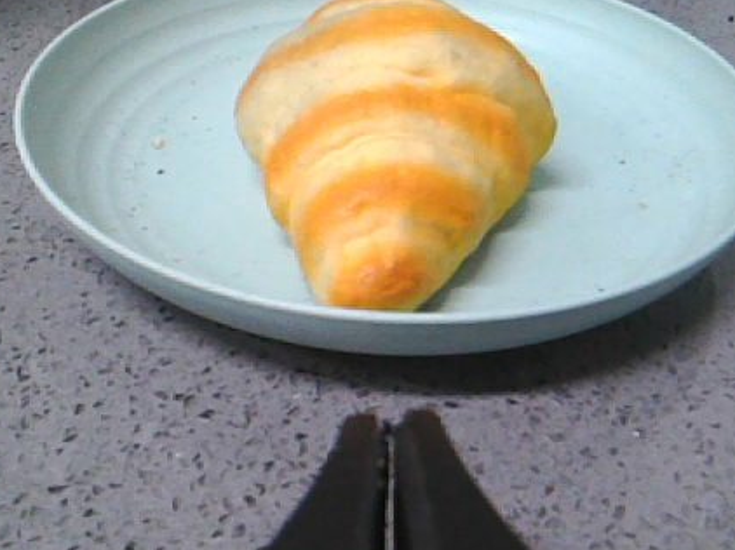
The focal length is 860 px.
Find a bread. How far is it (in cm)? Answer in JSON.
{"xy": [396, 122], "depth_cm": 19.7}
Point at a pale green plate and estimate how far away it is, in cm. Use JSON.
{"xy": [655, 173], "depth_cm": 25.2}
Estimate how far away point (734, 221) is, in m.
0.193
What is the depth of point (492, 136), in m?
0.204
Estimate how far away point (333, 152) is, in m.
0.197
